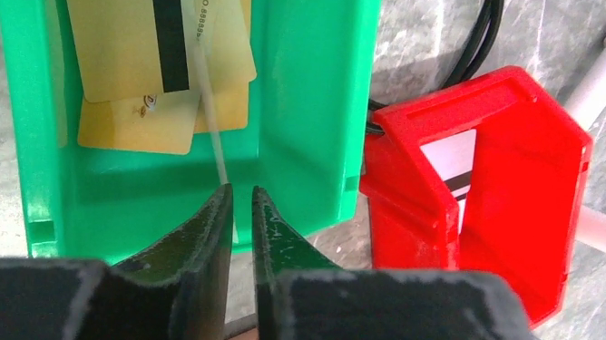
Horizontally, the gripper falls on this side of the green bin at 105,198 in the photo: right
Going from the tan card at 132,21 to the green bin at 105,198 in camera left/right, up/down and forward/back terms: 1.9 centimetres left, 8.0 centimetres down and 1.8 centimetres forward.
